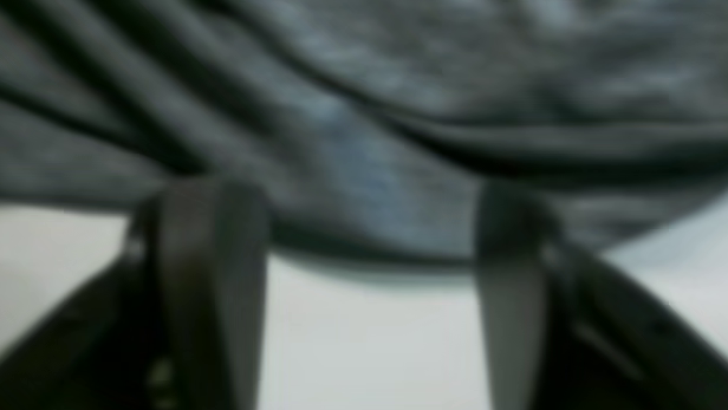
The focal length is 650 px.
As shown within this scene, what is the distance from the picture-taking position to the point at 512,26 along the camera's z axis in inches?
7.77

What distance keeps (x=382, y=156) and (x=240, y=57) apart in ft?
0.152

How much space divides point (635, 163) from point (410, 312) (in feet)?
0.265

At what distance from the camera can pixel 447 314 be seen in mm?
193

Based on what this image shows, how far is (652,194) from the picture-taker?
7.75 inches

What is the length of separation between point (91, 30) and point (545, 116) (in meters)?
0.126

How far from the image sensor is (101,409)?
7.7 cm

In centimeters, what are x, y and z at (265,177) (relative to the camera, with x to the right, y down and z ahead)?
(-2.7, -0.7, 18.0)

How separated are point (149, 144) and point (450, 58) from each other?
0.089 m

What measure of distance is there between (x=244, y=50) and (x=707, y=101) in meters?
0.137

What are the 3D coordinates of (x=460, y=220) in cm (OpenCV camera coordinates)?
(2.8, 0.5, 18.8)

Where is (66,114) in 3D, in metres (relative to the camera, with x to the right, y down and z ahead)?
(-0.079, -0.024, 0.177)

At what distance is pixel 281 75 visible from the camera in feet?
0.596

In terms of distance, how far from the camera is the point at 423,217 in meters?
0.186

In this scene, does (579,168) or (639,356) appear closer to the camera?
(639,356)

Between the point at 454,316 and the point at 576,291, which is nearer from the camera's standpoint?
the point at 576,291

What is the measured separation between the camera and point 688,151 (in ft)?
0.641

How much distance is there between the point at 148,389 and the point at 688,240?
187 millimetres

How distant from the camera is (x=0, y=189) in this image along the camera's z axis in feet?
0.573

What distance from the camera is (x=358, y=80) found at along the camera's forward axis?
18.6 cm

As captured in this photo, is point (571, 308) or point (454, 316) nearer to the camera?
point (571, 308)
